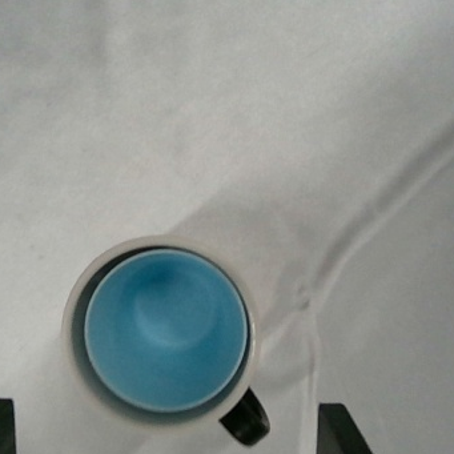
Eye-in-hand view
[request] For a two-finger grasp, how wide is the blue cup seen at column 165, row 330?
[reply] The blue cup seen at column 165, row 330 measures 7.5 centimetres across.
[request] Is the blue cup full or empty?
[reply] Empty
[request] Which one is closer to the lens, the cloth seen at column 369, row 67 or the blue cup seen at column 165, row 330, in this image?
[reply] Depth-wise, of the cloth seen at column 369, row 67 and the blue cup seen at column 165, row 330, the nearer is the blue cup.
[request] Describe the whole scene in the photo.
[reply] Seen from above, a blue cup sits inside a whitish mug with a dark handle. They rest on a pale, creased cloth-like surface. Dark gripper tips show at the bottom edge of the view.
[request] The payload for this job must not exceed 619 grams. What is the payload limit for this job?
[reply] 619 grams
